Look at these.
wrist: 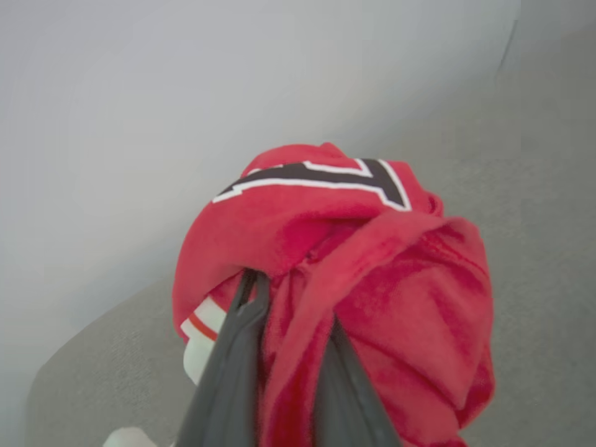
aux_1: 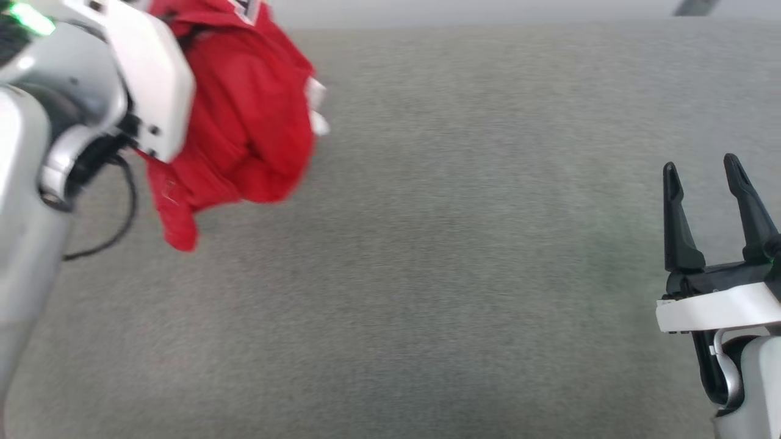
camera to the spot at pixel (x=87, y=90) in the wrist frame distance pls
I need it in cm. Approximately 28.6 centimeters.
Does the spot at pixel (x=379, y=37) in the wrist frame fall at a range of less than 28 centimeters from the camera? no
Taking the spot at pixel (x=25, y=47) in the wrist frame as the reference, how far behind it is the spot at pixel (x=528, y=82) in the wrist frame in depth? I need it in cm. Close to 16.2 centimeters.
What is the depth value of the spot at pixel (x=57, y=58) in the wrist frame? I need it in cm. It's about 25.5 centimeters away.
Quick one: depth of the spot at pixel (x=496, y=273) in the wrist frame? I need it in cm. That's 28.8 centimeters.
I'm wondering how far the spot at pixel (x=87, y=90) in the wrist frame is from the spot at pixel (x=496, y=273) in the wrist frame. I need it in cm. Around 43.3 centimeters, point to point.
